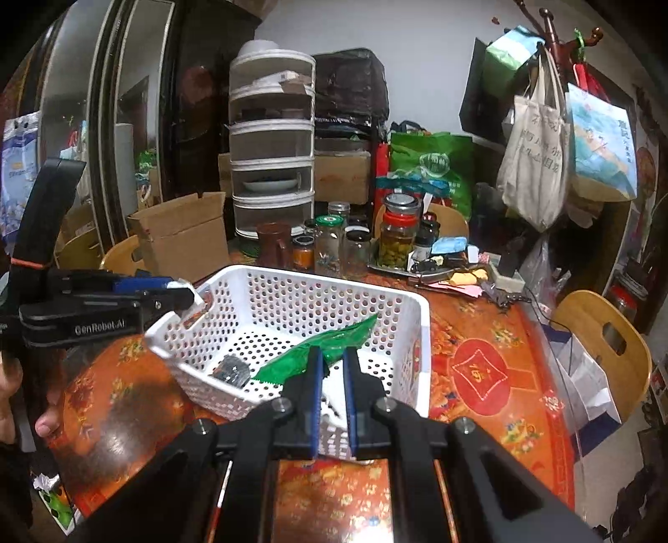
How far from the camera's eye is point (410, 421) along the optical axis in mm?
66

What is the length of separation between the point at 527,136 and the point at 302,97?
659mm

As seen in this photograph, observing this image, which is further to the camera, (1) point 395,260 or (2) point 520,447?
(1) point 395,260

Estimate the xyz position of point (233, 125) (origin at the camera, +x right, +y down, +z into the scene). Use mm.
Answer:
(-257, -424, 542)

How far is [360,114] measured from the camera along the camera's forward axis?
861mm

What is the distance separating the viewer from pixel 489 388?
32.7cm

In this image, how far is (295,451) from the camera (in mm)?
64

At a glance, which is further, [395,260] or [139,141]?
[139,141]

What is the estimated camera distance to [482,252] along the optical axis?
98.6 centimetres

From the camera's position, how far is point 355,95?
820 millimetres

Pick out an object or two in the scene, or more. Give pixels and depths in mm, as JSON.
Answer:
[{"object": "green foil packet", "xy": [334, 341], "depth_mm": 139}, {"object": "round table", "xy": [501, 376], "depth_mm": 344}]

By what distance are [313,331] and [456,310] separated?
0.318 metres

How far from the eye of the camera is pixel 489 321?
0.471 m

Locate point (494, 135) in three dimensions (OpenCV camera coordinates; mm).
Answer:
(589, -548, 668)

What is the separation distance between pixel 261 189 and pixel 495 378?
0.692 metres

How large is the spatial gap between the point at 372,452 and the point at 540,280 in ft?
2.879

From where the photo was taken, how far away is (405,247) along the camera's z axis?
607mm

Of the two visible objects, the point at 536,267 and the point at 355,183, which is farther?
the point at 355,183
